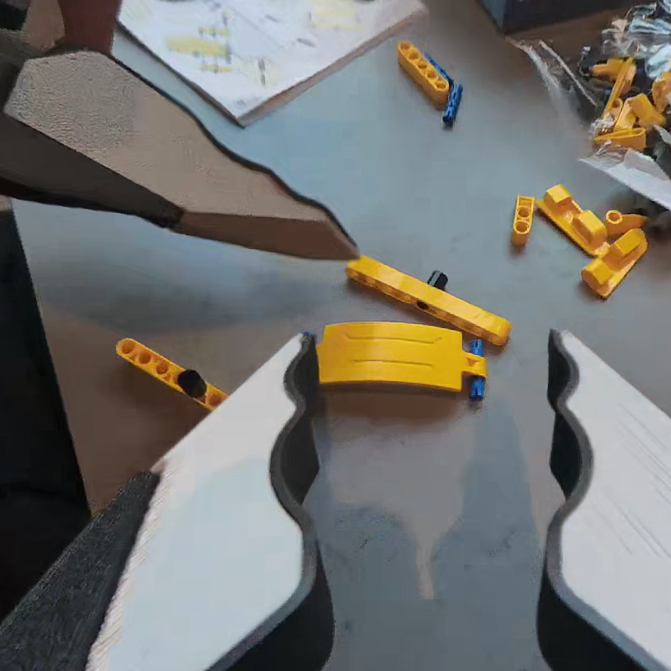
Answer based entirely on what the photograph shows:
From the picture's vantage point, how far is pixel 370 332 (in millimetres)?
211

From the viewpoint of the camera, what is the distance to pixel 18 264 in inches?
16.01

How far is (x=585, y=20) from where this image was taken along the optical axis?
0.311 metres

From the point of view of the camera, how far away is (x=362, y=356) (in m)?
0.206

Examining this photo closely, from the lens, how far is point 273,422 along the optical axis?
4.12 inches

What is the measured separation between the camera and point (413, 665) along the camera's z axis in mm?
165

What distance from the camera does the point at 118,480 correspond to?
0.688 ft

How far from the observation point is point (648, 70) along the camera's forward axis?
0.264 meters
